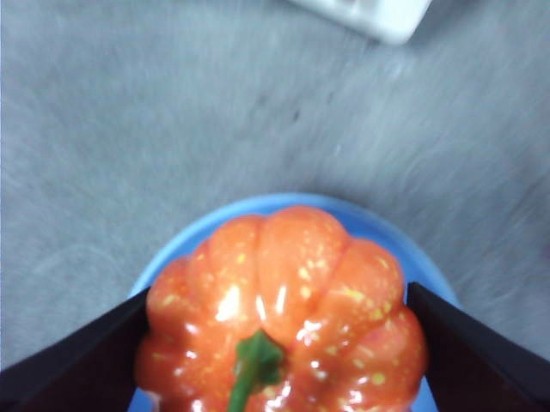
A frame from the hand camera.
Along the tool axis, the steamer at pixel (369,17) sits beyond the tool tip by 12 cm.
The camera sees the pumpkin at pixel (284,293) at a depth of 9 cm.
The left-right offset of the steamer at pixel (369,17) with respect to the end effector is 4 cm right.
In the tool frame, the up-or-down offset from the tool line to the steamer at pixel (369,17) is 9 cm up.
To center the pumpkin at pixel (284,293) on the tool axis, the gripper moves 0 cm left and 2 cm up.
